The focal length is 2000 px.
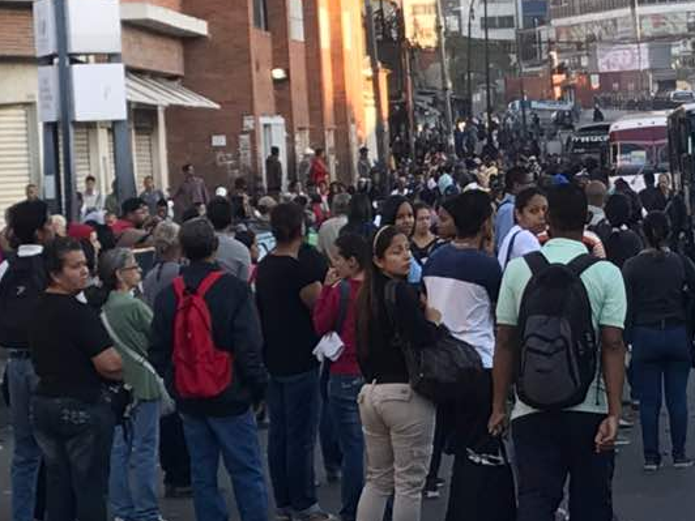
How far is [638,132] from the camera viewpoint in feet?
176

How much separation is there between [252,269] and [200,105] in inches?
1009

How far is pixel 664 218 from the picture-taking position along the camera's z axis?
13.4 m

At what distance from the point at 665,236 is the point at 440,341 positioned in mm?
4578

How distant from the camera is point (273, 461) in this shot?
1172 centimetres

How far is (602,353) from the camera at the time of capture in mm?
8348

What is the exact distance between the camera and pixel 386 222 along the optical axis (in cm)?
1334

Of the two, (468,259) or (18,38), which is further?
(18,38)

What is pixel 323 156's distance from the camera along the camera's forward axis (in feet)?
171

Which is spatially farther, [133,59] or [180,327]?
[133,59]

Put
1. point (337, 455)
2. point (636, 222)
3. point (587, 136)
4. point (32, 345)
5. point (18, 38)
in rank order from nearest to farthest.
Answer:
point (32, 345) < point (337, 455) < point (636, 222) < point (18, 38) < point (587, 136)

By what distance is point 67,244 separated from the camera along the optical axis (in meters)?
9.71

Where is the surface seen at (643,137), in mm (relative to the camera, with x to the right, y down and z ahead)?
(7907, -3282, 53568)

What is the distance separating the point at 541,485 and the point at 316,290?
11.0 feet

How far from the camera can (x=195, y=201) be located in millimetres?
33443

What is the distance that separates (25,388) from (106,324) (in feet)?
2.27

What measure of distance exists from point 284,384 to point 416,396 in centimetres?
229

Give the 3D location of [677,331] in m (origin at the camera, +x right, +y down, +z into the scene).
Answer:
(2.16, 0.46, 13.13)

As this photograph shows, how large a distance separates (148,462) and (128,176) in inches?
380

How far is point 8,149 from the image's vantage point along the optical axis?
33348mm

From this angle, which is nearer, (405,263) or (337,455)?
(405,263)

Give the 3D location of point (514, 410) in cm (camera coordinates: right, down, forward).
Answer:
(71, 64, 853)

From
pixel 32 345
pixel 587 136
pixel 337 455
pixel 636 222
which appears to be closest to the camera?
pixel 32 345
